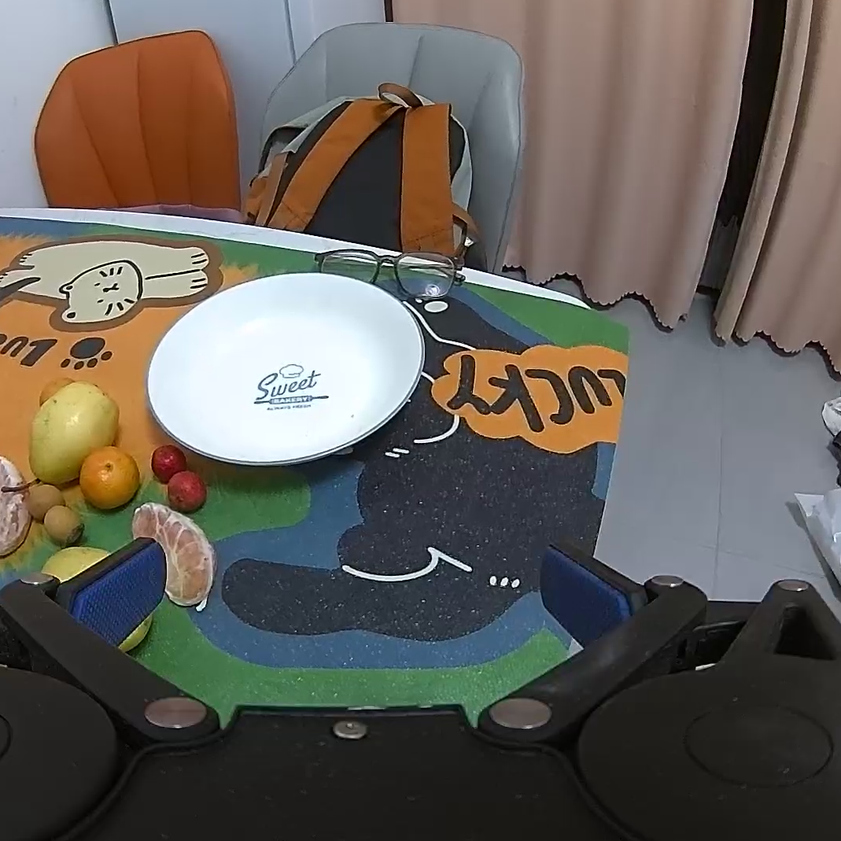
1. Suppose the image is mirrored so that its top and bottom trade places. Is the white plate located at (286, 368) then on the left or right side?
left
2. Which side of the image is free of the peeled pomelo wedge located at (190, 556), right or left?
right
